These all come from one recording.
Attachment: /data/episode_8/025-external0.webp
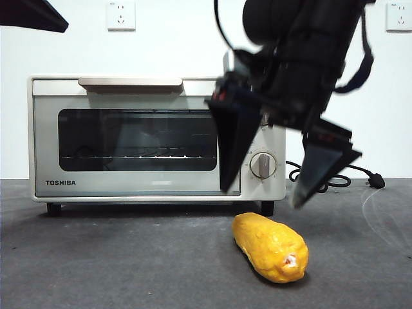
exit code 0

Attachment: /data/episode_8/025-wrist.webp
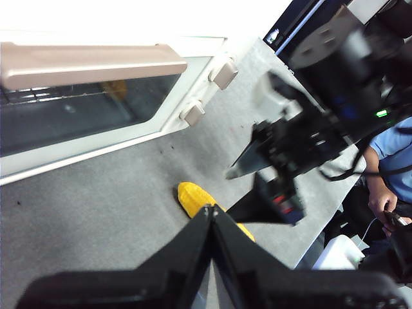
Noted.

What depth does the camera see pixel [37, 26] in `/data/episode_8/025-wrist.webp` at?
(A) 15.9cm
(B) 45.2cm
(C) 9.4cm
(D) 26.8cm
(A)
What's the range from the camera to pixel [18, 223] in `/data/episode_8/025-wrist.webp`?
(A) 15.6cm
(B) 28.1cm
(B)
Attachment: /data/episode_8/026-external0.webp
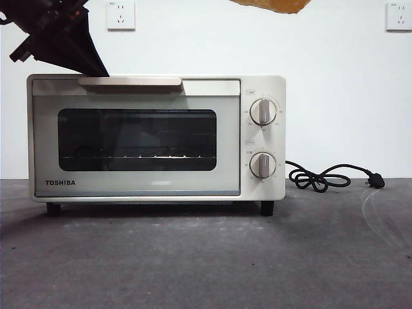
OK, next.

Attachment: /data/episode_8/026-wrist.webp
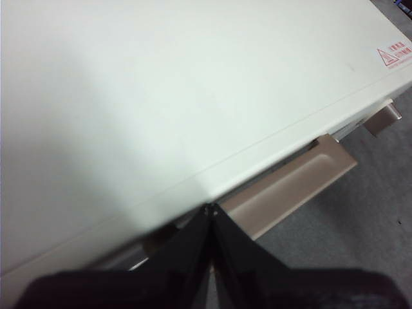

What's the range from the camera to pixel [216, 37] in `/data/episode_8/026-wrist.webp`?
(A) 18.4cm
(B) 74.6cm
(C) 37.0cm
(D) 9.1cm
(A)
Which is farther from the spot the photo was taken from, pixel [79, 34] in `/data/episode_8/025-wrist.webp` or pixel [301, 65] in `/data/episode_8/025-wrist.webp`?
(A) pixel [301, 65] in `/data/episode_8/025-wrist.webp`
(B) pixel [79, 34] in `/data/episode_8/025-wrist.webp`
(A)
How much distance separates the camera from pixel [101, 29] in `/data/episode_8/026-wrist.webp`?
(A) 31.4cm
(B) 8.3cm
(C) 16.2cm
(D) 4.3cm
(C)
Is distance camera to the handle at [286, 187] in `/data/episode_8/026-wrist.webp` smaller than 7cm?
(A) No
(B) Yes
(A)
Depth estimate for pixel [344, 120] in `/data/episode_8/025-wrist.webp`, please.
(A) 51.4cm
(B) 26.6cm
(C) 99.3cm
(B)
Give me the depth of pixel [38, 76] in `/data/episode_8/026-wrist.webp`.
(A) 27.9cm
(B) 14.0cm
(B)
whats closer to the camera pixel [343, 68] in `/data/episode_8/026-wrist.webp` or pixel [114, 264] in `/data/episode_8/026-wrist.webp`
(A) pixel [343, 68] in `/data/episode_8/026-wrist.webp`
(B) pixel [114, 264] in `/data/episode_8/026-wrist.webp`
(B)
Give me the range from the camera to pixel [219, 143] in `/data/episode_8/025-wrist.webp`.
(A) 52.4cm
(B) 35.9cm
(A)
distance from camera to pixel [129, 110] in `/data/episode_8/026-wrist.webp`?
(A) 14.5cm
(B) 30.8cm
(A)
